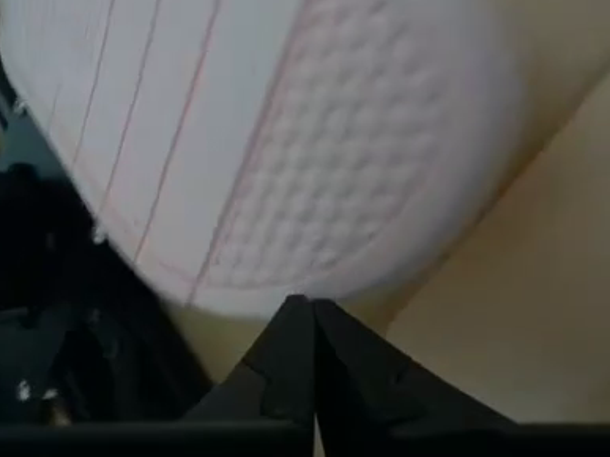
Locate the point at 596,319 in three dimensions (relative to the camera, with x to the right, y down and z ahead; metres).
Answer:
(0.074, 0.023, 0.134)

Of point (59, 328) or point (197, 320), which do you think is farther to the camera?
point (59, 328)

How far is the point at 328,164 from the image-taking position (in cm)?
14.6

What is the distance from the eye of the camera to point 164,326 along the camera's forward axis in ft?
0.720

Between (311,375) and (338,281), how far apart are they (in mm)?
76

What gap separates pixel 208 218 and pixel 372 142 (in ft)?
0.197

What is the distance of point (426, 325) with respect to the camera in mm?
161

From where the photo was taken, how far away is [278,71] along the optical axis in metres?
0.150

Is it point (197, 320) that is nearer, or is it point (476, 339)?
point (476, 339)

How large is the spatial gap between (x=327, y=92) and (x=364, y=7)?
2.3 centimetres

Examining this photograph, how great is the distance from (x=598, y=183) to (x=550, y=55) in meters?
0.036

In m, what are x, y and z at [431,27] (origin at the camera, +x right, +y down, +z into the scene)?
(0.031, -0.050, 0.130)

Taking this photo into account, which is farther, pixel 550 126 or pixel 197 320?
pixel 197 320

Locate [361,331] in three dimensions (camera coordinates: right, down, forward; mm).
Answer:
(9, 18, 87)

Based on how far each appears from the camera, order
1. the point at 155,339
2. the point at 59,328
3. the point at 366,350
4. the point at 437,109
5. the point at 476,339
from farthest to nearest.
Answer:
the point at 59,328 > the point at 155,339 > the point at 476,339 > the point at 437,109 > the point at 366,350

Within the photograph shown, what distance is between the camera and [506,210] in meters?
0.147

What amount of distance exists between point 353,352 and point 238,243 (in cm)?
8.9

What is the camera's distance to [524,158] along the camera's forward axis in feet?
0.474

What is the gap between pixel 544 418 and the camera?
0.464 ft

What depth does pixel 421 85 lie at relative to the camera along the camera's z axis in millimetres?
132

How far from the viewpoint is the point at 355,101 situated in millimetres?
140

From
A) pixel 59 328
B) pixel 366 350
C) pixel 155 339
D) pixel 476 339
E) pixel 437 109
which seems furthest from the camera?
pixel 59 328

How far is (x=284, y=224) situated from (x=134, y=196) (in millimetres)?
66
